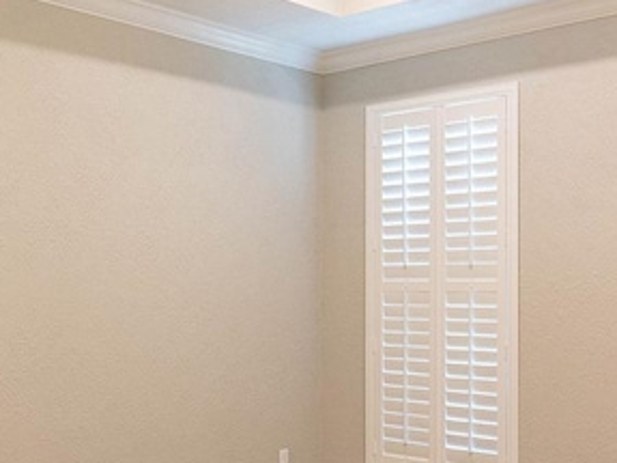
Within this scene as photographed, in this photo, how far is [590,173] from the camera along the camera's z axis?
4700 mm

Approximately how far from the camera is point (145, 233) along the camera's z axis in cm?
468

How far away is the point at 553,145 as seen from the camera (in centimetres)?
482

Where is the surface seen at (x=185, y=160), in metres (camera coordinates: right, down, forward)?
(-0.66, -0.38, 4.93)

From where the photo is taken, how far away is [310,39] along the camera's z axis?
5398 millimetres

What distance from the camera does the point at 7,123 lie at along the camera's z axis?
13.5ft

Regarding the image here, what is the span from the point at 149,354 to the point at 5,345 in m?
0.83

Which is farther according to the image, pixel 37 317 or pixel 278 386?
pixel 278 386

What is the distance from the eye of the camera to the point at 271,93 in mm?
5495

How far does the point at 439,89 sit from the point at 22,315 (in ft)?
8.55

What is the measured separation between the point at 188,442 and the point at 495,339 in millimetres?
1720

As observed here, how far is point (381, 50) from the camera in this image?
5472 millimetres

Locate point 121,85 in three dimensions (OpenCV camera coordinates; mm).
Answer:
(-944, -734, 4619)

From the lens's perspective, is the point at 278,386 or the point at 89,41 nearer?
the point at 89,41

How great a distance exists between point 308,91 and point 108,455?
2.57 m

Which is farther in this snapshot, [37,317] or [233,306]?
[233,306]

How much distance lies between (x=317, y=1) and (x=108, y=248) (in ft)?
5.46

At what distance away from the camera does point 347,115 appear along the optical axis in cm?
570

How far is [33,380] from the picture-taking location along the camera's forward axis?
13.6 feet

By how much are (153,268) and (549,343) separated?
6.77 ft

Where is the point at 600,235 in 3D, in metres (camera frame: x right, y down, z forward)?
(1.43, 0.03, 4.64)
